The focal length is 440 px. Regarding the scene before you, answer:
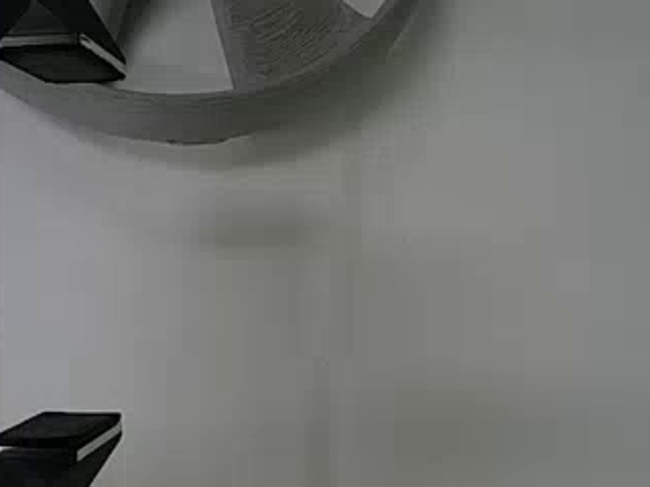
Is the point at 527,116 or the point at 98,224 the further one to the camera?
the point at 527,116

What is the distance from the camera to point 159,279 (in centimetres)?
24.1

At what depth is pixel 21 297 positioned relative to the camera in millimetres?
230

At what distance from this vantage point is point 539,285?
26.8 cm

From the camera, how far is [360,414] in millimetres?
245

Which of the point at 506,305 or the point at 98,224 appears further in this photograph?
the point at 506,305

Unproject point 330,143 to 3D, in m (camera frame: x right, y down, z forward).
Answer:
(0.003, -0.061, 0.265)

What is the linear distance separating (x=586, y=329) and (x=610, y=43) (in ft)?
0.654

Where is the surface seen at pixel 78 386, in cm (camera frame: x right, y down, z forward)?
(-12.7, 7.4, 22.9)

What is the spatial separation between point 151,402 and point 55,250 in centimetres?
9.5

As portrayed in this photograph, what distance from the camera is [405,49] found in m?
0.281

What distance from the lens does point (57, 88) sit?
0.198m

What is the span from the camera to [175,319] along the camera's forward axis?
0.239 metres

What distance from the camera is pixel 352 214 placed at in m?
0.261

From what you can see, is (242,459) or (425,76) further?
(425,76)

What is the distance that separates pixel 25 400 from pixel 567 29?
39.9 cm

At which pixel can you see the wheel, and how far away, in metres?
(181, 116), 0.208 metres
